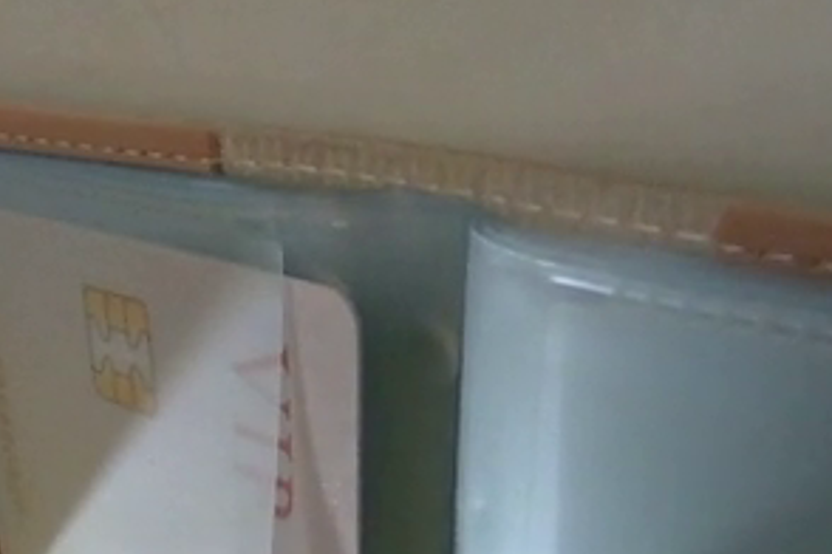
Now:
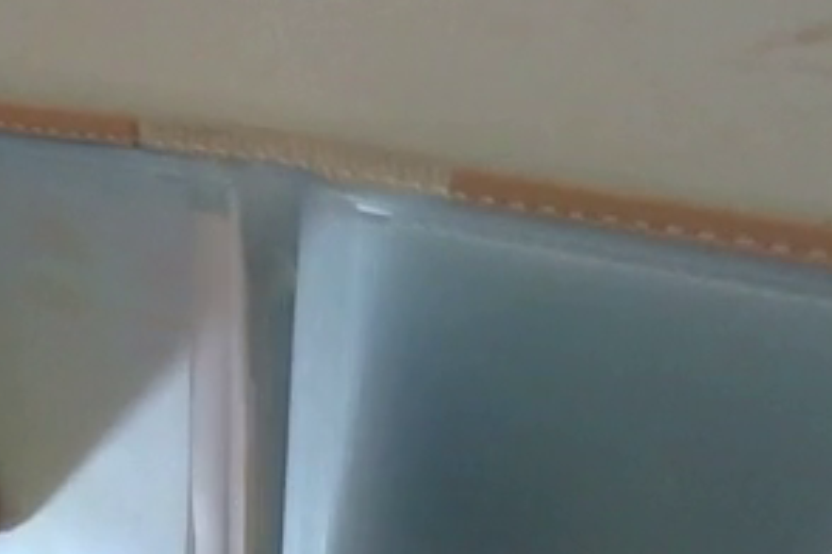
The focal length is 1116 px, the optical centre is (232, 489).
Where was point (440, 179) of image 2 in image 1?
[696, 222]
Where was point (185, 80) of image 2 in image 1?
[284, 72]
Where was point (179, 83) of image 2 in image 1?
[276, 76]
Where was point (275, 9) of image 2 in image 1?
out of view
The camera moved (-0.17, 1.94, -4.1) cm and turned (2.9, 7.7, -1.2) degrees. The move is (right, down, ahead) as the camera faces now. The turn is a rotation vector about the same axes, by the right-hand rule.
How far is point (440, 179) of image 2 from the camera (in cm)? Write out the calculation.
Same point in image 1: (696, 222)
Lens distortion: small
Corrected for the turn = (696, 222) rotated by (-2.9, -7.7, 1.2) degrees = (529, 299)
Disparity in y = 299 - 179 = 120 px
Pixels from centre = 299 - 489 = -190 px
Depth = (focal length · move down - pixels from centre · move ahead) / disparity = (1116 · 1.94 - (-190) · (-4.1)) / 120 = (2165.04 - 779) / 120 = 1386.04 / 120 = 11.6 cm
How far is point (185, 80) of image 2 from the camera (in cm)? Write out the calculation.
Same point in image 1: (284, 72)
Lens distortion: small
Corrected for the turn = (284, 72) rotated by (-2.9, -7.7, 1.2) degrees = (142, 134)
Disparity in y = 134 - 80 = 54 px
Pixels from centre = 134 - 489 = -355 px
Depth = (focal length · move down - pixels from centre · move ahead) / disparity = (1116 · 1.94 - (-355) · (-4.1)) / 54 = (2165.04 - 1455.5) / 54 = 709.54 / 54 = 13.1 cm
